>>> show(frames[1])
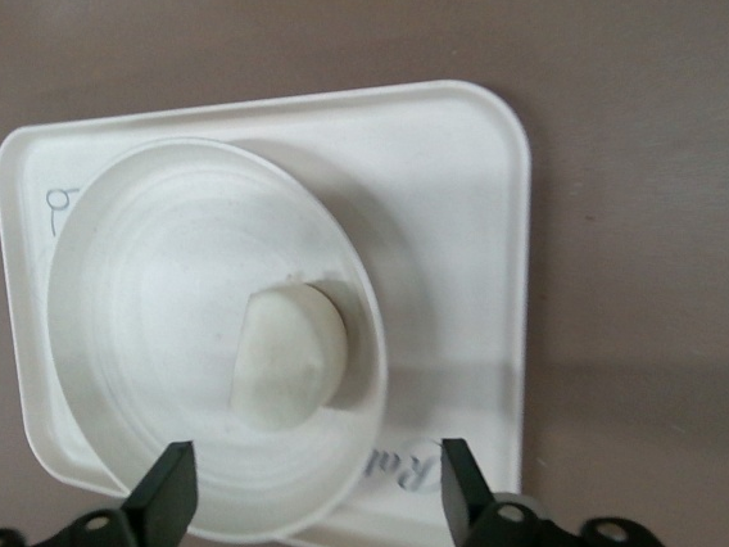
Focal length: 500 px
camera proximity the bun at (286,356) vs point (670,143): Point (670,143)
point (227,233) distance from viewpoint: 25.4 cm
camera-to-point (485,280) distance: 21.3 cm
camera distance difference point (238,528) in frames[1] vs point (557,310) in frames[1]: 5.3 cm
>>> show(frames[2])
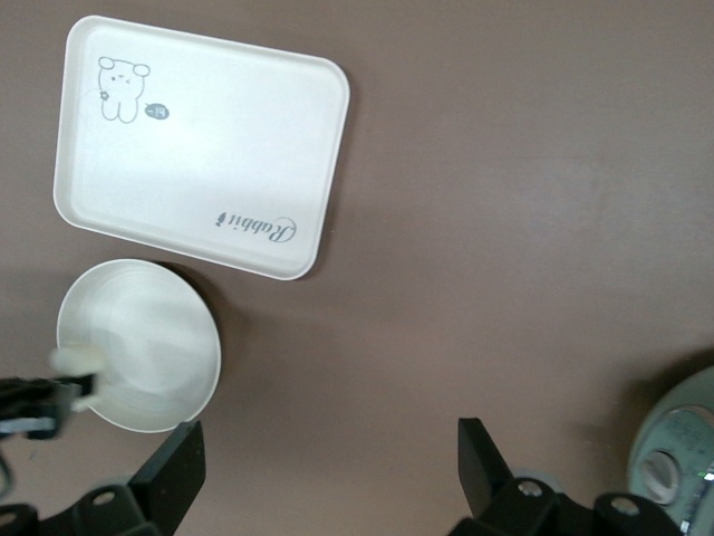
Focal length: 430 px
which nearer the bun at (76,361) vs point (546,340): Point (546,340)
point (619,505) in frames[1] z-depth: 21.0 cm
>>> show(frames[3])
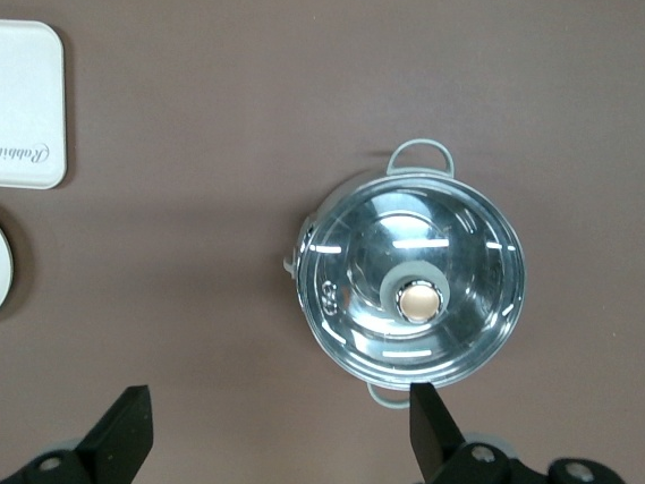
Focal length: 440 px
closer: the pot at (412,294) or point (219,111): The pot at (412,294)
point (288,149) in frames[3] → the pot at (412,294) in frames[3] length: 27.0 cm
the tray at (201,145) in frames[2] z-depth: 45.0 cm
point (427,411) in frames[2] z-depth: 45.6 cm
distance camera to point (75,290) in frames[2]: 47.4 cm
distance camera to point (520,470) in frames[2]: 44.9 cm
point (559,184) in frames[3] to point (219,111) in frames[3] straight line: 46.1 cm
